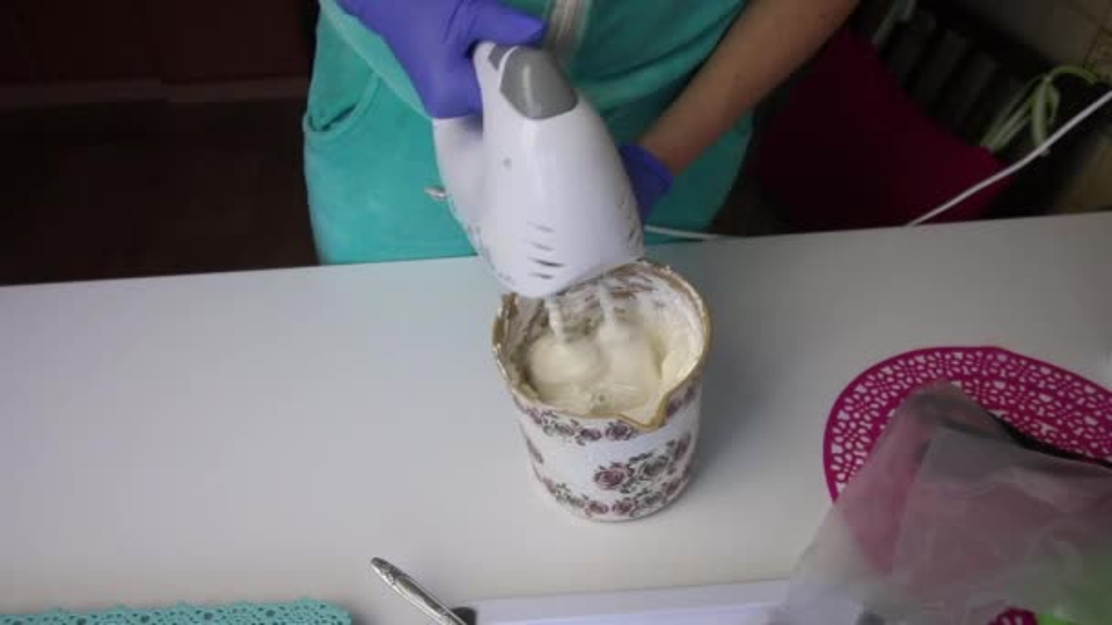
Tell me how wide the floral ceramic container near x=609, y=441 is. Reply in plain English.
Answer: 13.3 centimeters
